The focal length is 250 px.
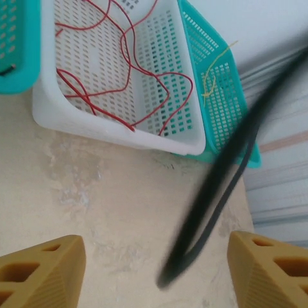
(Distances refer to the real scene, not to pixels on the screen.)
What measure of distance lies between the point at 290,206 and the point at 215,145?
30.9cm

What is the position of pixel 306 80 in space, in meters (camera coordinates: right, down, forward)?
(0.467, -0.225, 0.760)

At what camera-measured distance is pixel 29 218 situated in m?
0.26

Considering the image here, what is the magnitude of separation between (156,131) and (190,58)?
0.14m

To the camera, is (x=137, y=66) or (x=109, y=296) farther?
(x=137, y=66)

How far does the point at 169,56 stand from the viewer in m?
0.45

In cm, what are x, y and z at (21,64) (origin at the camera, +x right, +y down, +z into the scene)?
(-10.2, -6.9, 19.0)

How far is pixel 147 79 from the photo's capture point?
46.0cm

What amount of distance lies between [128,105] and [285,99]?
0.59 m

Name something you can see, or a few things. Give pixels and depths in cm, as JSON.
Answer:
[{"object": "beige tabletop", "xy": [26, 186], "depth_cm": 26.9}, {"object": "white perforated plastic basket", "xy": [110, 131], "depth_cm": 24.2}]

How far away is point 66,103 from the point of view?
0.684 ft

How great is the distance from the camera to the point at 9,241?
9.51 inches

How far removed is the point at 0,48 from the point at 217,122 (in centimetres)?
54.1

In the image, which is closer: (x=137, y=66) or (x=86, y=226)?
(x=86, y=226)

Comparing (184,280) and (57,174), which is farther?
(184,280)

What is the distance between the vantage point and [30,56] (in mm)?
196

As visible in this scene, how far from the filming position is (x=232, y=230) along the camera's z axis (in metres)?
0.61

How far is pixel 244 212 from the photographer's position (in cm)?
70.8
